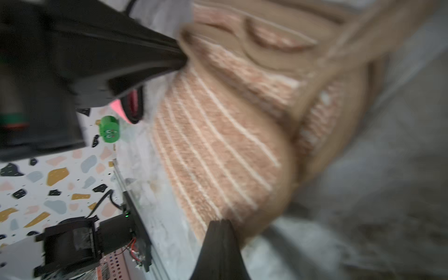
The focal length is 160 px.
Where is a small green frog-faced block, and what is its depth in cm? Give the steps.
Location: (109, 126)
Endpoints: (108, 115), (109, 142)
Apparent span = sqrt((109 - 108)^2 + (142 - 115)^2) = 27 px
Real span: about 6.8 cm
Distance from the camera = focal length * real span / apparent span = 160 * 6.8 / 27 = 40.3 cm
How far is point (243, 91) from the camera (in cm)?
7.9
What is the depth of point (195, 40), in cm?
9.9
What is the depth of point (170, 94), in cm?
12.7
